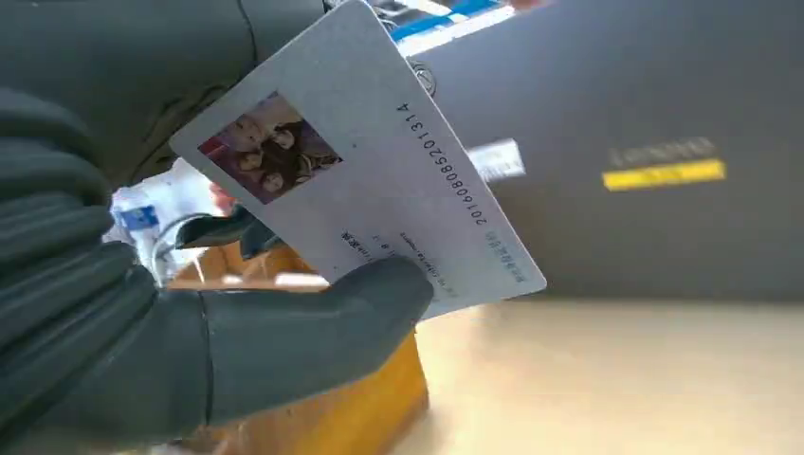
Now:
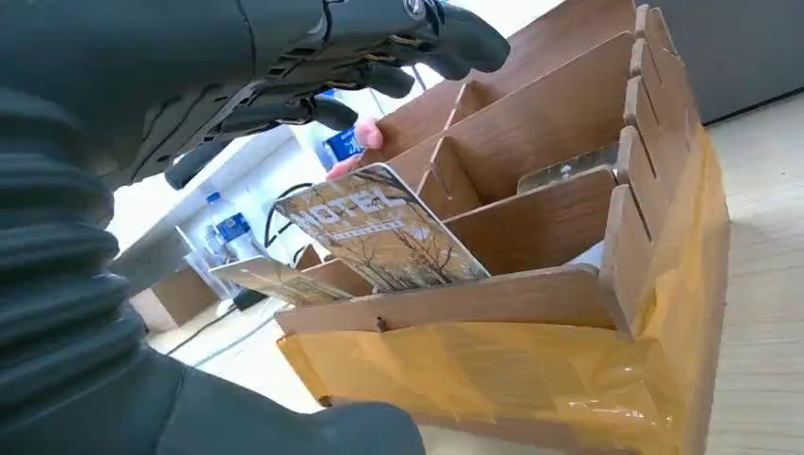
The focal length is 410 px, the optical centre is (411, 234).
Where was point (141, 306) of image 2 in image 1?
hidden
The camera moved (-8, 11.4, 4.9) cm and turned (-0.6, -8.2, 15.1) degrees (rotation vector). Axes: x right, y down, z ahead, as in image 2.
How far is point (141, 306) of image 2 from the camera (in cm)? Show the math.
Match in image 1: hidden, so can't triangulate
Depth ≈ 102.0 cm
